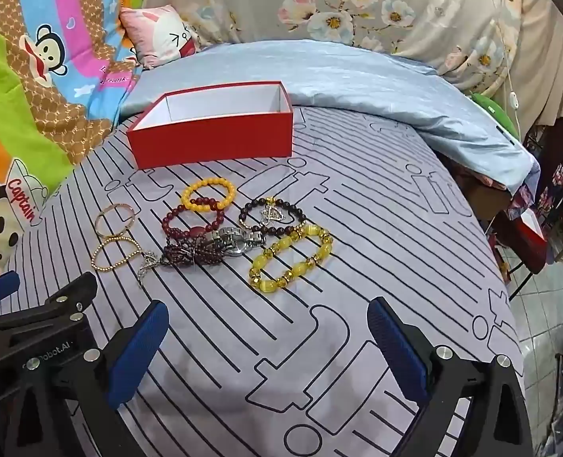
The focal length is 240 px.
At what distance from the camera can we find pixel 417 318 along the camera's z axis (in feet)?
0.58

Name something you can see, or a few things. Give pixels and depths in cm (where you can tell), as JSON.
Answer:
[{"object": "watch", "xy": [240, 241], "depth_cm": 22.3}, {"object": "yellow bracelet", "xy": [291, 259]}, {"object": "box", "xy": [214, 142], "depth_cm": 29.8}]

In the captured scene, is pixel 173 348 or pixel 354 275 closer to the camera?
pixel 173 348

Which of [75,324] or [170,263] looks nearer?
[75,324]

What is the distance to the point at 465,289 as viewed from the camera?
0.19 meters

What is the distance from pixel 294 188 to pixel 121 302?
0.22 meters

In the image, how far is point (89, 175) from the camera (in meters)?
0.31

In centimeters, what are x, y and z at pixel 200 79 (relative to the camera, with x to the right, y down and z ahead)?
(-20.4, -39.0, 52.8)

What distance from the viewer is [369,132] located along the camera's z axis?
0.39 metres

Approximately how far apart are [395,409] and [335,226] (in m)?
0.18

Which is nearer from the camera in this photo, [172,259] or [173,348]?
[173,348]

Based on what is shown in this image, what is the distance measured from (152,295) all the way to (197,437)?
0.410ft

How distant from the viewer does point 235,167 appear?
0.31 meters

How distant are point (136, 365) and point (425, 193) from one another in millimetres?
338

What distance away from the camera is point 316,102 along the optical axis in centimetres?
45.2

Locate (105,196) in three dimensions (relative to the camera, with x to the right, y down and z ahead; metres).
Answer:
(-0.240, -0.045, 0.273)

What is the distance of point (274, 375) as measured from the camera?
14.9cm

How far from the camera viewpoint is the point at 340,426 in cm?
12.3
